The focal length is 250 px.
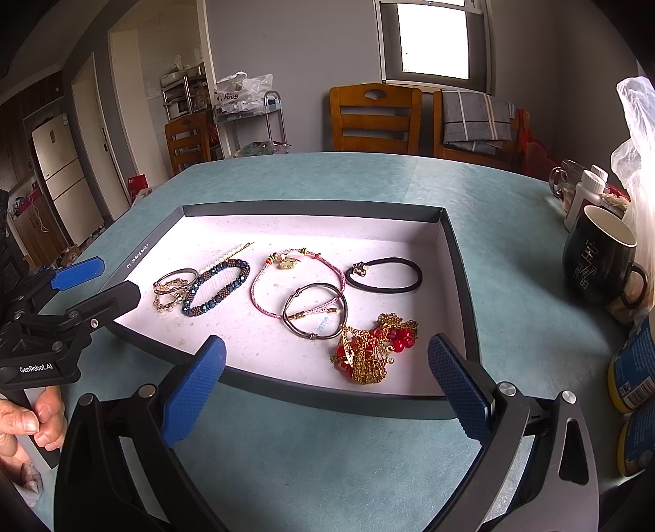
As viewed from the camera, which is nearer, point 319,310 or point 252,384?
point 252,384

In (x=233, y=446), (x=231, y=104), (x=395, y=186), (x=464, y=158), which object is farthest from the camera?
(x=231, y=104)

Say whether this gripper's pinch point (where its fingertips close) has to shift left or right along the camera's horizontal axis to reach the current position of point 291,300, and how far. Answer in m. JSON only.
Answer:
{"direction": "left", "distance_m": 0.026}

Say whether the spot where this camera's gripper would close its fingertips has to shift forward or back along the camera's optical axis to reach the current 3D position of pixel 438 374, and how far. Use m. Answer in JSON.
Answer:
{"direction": "back", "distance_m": 0.036}

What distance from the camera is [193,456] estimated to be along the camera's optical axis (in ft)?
0.344

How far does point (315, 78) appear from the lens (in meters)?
0.961

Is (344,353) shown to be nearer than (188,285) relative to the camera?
Yes

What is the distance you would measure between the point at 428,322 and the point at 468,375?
9.6 centimetres

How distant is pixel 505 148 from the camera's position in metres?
0.735

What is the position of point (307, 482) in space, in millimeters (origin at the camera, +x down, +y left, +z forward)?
(113, 9, 97)

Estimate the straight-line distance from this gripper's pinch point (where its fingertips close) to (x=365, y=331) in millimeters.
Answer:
30

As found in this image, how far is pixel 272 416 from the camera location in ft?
0.420

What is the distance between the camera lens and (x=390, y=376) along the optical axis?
14.0 centimetres

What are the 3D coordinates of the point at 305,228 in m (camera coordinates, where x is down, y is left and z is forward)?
(-0.040, 0.020, 0.251)

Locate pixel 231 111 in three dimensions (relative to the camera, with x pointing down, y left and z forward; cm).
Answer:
(-73.7, 43.7, 95.3)

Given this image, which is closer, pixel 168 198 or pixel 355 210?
pixel 355 210

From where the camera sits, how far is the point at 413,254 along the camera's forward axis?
8.69 inches

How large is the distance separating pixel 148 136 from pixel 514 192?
2.638 meters

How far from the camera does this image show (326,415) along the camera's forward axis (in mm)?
127

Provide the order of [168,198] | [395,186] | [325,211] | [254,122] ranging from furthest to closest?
[254,122] > [168,198] > [395,186] > [325,211]

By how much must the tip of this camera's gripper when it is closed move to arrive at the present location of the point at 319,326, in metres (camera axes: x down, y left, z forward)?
(0.004, 0.005, 0.044)

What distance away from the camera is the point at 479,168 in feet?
1.297

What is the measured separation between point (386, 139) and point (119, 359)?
1.175 metres

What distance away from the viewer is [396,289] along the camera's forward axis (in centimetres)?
18.9

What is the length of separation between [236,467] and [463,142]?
1.104 m

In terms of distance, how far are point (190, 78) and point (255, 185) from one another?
2292 millimetres

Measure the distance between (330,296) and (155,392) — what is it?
14.6 centimetres
